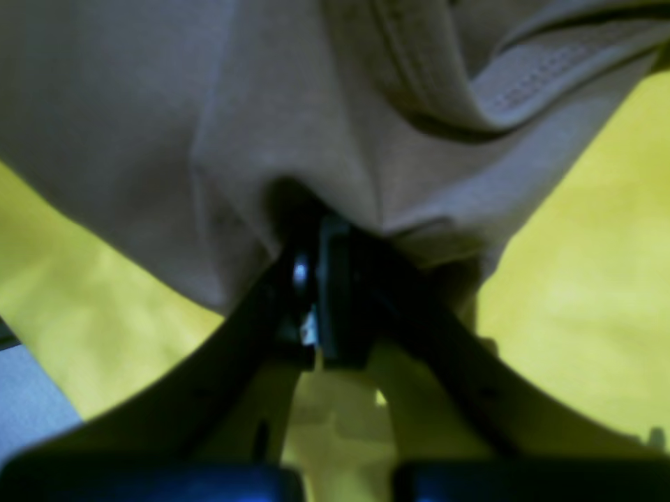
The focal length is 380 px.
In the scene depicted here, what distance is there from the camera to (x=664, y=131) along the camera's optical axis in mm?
111

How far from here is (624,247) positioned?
11.6cm

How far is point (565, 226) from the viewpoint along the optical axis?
0.118m

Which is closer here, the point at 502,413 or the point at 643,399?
the point at 502,413

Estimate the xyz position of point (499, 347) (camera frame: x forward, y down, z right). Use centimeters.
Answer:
(12.4, 3.2, 5.4)

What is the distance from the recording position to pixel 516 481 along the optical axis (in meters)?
0.037

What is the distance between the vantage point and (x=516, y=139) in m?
0.109

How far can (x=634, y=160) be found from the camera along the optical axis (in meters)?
0.113

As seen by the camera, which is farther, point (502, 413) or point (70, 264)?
point (70, 264)

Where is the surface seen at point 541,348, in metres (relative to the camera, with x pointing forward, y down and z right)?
(0.122, 0.032, 0.067)

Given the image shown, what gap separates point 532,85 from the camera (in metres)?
0.105

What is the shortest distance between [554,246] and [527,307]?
0.070 ft

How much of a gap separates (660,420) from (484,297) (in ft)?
0.223

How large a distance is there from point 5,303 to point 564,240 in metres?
0.203

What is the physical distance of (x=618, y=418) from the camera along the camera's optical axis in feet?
0.395

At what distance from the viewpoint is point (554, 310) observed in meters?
0.121

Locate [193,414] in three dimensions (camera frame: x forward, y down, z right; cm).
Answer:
(5.2, 2.2, -1.9)

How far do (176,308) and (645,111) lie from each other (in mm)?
161

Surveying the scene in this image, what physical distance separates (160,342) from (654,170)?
0.566 feet

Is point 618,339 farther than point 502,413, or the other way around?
point 618,339

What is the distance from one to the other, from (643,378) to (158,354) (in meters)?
0.163
